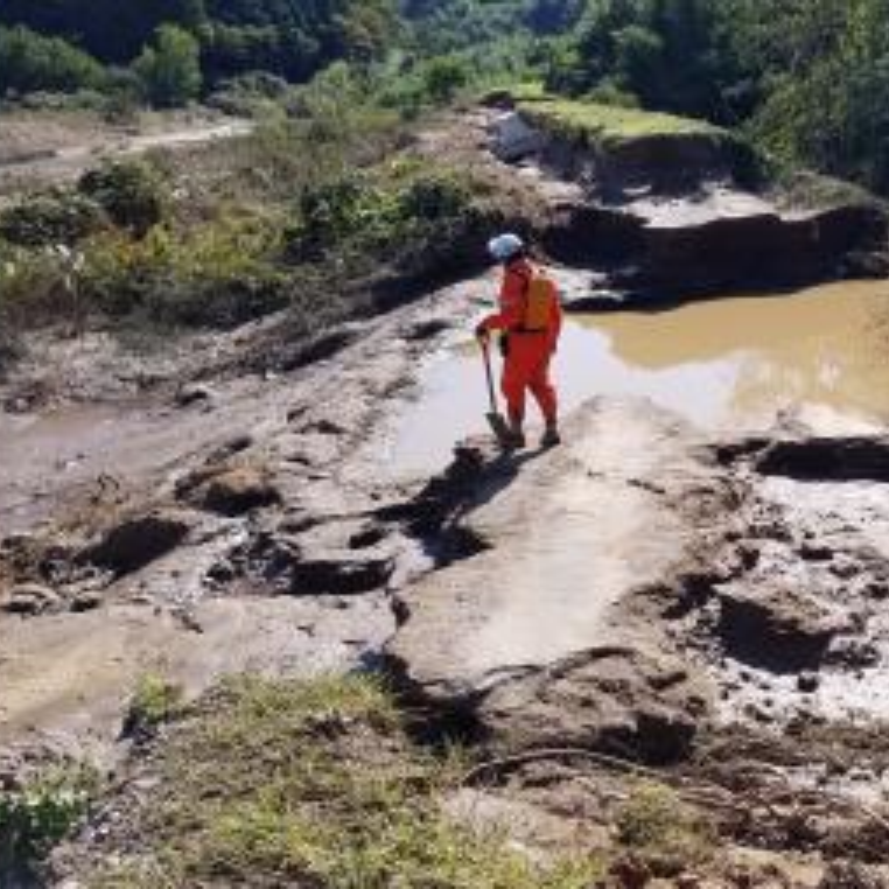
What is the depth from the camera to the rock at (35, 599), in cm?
1019.5
